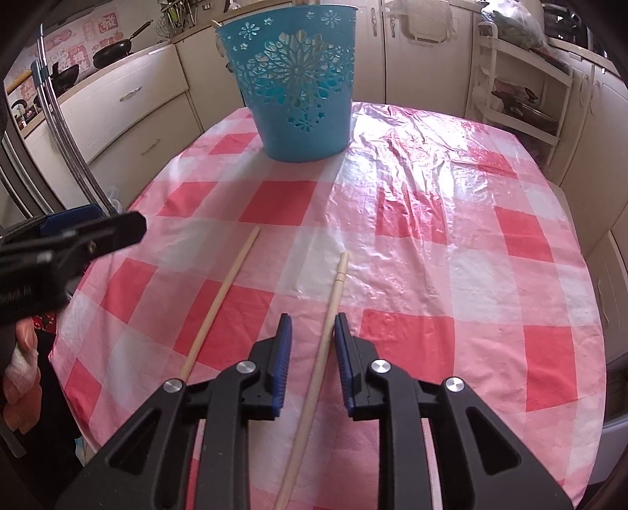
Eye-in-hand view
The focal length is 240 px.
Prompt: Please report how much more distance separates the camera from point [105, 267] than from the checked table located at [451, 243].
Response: By about 29 mm.

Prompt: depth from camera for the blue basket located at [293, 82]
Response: It's 158 mm away.

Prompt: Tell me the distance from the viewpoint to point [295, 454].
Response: The depth is 90 mm.

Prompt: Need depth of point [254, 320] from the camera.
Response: Approximately 139 mm.

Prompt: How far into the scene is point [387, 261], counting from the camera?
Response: About 152 mm.

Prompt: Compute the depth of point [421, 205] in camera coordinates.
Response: Roughly 178 mm.

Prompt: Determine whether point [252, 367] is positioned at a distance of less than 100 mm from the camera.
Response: yes

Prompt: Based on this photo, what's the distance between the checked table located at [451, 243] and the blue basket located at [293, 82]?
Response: They're about 178 mm apart.

